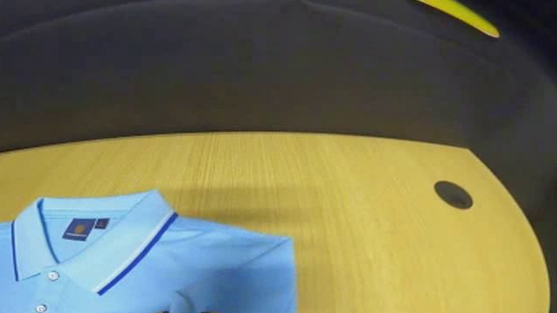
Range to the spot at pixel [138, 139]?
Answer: 0.377 metres
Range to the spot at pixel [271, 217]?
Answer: 0.265 metres
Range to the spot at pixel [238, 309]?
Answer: 0.169 metres
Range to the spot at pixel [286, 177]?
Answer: 0.322 metres
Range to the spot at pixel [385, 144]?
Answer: 0.421 metres
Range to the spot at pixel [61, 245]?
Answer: 0.184 metres
